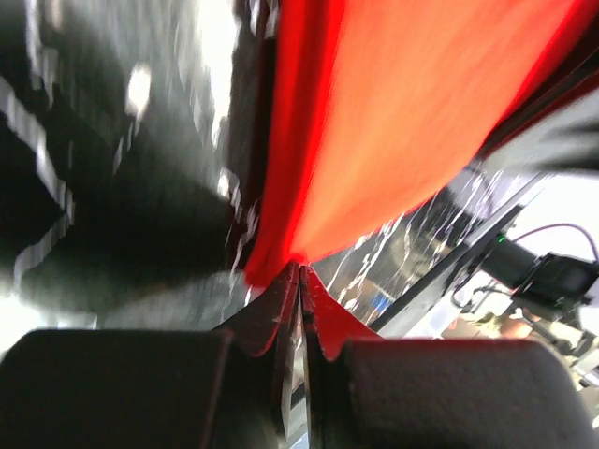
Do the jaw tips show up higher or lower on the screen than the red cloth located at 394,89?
Lower.

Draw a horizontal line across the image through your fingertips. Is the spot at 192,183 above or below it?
Above.

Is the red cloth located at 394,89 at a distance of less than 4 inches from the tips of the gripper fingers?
Yes.

